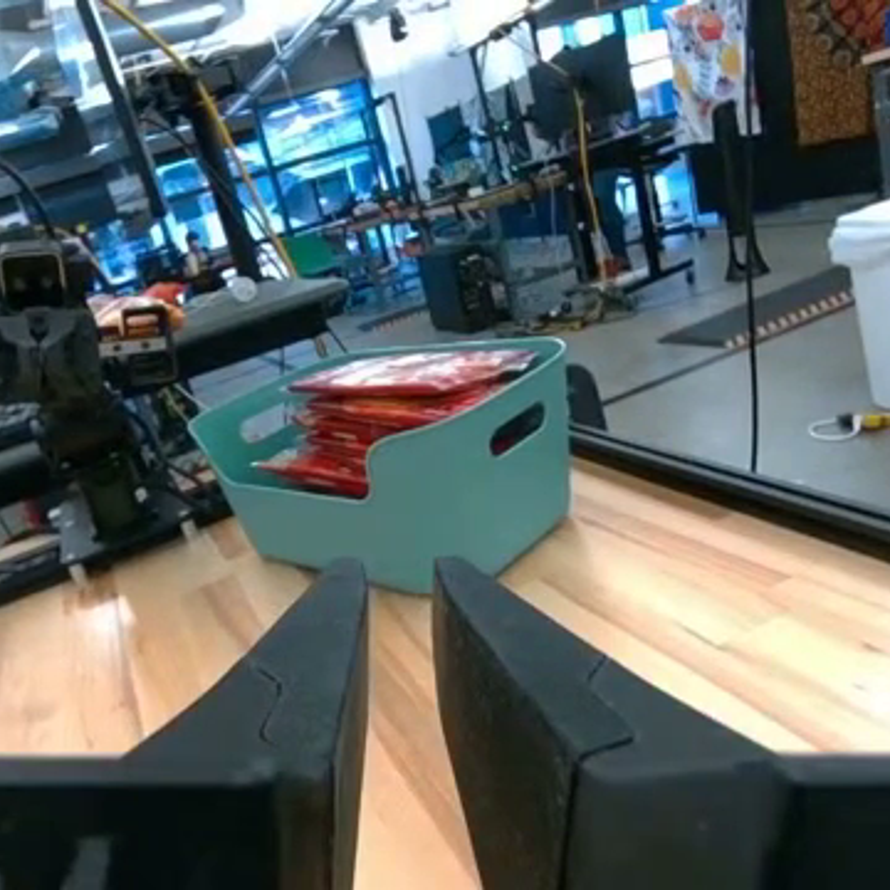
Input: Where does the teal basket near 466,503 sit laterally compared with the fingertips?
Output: Right 7.0 centimeters
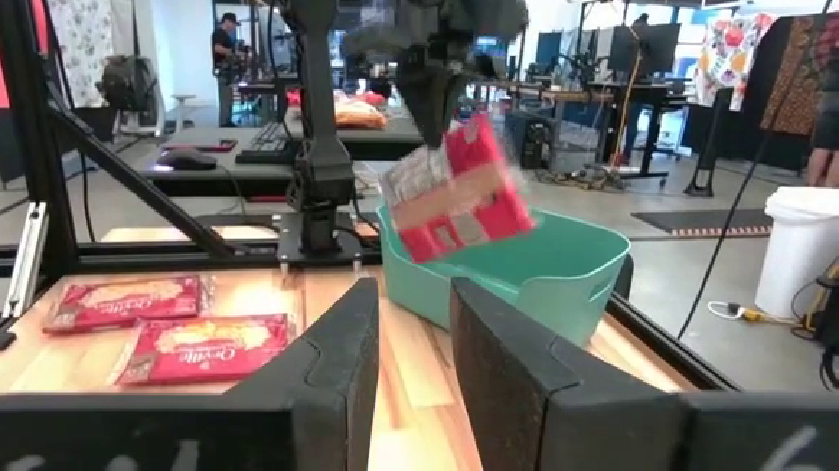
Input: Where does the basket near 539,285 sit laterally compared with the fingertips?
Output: Right 12.7 centimeters
